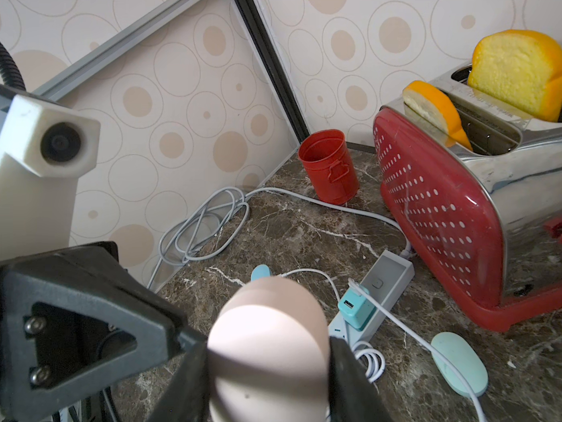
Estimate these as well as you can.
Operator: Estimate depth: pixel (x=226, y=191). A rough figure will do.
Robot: 74 cm
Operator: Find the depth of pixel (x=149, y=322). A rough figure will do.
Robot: 11 cm
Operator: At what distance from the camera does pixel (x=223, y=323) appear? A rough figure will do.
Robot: 9 cm
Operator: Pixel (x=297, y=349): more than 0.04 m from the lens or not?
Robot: Yes
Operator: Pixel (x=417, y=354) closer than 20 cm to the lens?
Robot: No
